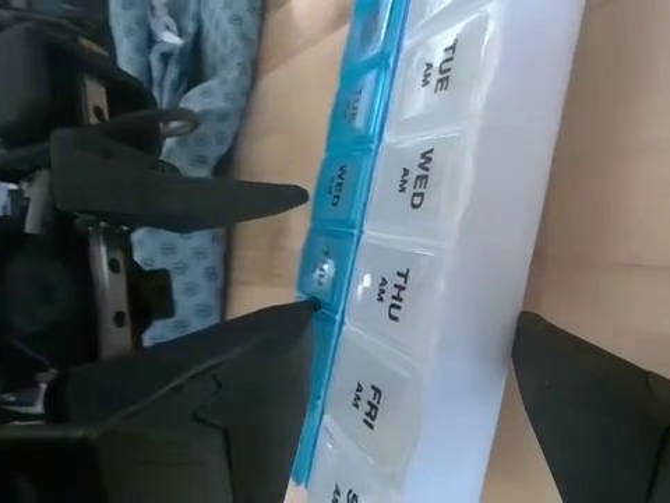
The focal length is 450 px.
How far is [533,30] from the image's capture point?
10.1 centimetres

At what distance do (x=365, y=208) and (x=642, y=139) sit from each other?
7.6 centimetres

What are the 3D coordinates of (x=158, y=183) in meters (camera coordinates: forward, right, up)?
(0.172, -0.065, 0.025)

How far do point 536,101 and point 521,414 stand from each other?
0.288 feet

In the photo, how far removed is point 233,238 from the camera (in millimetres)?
313

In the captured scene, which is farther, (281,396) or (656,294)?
(656,294)

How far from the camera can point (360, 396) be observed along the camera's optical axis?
0.386 ft

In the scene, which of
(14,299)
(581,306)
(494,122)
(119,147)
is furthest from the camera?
(119,147)

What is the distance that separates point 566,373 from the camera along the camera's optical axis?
3.05 inches

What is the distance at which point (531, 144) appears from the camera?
0.336 ft

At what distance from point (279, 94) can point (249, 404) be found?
0.256m

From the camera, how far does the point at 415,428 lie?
0.338 feet

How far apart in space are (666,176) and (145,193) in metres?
0.164

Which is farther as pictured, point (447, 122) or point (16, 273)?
point (16, 273)

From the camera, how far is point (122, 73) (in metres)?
0.189

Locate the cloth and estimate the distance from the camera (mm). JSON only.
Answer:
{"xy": [193, 154], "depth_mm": 290}

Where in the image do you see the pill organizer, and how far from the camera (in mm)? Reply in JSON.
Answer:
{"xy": [451, 210], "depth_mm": 102}

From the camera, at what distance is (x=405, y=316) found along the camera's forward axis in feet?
0.357

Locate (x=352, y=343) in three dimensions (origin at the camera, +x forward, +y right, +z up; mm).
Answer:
(124, 5, -25)
